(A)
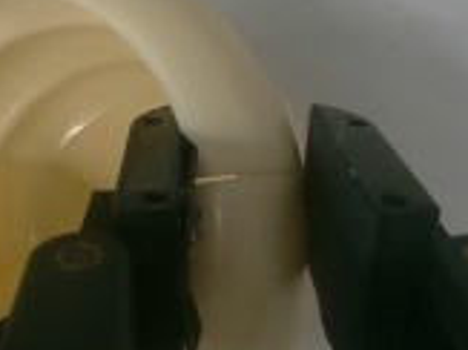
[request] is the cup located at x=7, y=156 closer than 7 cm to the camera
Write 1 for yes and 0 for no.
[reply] 0
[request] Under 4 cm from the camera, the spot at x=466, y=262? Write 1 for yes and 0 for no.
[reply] 0
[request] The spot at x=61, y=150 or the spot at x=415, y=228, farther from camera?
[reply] The spot at x=61, y=150
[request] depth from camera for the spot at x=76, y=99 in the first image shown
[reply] 16.1 cm
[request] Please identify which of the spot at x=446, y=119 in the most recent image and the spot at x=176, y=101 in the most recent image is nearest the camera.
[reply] The spot at x=176, y=101 in the most recent image
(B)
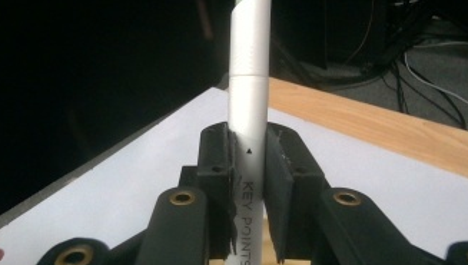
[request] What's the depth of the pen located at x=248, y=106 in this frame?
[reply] 8.4 cm
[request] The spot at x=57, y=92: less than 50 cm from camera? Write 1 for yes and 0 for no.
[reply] 0
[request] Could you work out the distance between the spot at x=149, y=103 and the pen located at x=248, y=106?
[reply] 106.9 cm
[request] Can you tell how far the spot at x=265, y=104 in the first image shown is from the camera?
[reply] 8.2 cm
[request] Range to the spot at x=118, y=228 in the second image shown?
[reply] 35.4 cm
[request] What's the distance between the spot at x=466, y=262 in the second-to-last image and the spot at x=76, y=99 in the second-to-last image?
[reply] 11.4 cm
